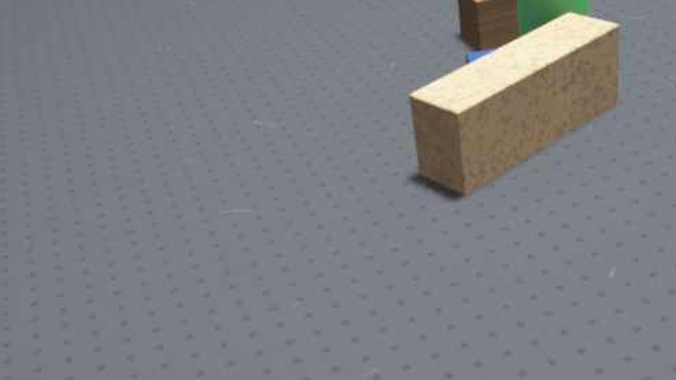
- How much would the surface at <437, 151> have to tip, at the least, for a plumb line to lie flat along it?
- 0°
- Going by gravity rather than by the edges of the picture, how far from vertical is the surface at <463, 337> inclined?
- 90°
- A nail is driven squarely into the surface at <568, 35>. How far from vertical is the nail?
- 0°
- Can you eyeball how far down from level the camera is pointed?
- 31°
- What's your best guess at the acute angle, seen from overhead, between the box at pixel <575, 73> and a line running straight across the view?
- 38°
